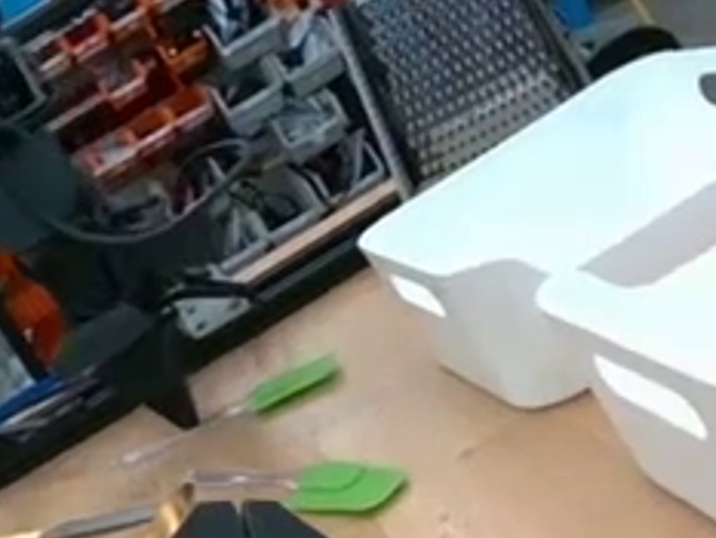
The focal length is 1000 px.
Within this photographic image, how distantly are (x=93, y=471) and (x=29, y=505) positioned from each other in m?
0.05

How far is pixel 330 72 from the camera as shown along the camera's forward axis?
237.4 cm

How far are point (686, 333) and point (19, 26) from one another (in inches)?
83.11

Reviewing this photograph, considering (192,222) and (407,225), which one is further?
(192,222)

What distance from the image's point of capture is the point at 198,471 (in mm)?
592

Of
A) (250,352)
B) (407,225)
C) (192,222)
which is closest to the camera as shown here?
(407,225)

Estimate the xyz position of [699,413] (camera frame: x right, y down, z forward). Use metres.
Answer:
(0.097, 0.043, 0.316)

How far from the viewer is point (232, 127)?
2.40 metres

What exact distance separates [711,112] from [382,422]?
0.23m

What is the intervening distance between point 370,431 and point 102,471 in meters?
0.22

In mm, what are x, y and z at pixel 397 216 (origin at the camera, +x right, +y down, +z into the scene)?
(18, -27, 555)

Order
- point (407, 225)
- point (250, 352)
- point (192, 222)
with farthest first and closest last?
point (250, 352) → point (192, 222) → point (407, 225)

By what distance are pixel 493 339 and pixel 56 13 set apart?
2.02 m

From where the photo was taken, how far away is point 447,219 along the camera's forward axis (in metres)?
0.56

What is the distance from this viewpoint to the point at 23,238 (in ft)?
1.74

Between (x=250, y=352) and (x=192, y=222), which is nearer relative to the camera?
(x=192, y=222)

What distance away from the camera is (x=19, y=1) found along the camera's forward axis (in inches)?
87.88

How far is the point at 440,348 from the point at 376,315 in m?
0.15

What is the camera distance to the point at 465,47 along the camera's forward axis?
26.16 inches

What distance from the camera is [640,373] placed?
1.110ft

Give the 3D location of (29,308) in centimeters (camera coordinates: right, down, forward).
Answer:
(-94.8, 10.9, 276.3)

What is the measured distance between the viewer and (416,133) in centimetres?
68.2
